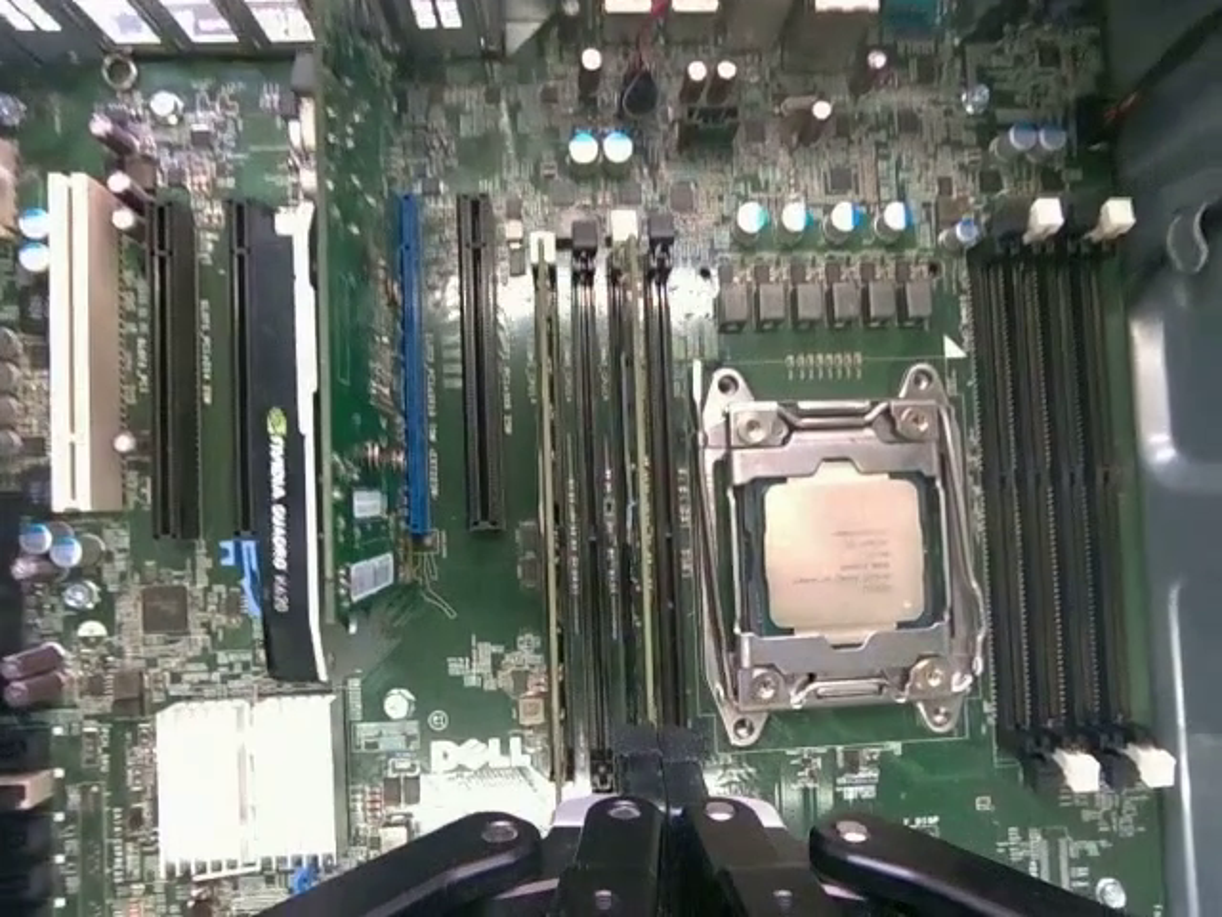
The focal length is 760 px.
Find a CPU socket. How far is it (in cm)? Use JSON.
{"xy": [842, 600], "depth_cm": 20.3}
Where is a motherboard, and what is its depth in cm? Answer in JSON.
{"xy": [485, 405], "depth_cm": 20.5}
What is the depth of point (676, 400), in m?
0.21
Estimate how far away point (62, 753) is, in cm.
19.7
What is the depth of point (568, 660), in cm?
20.3
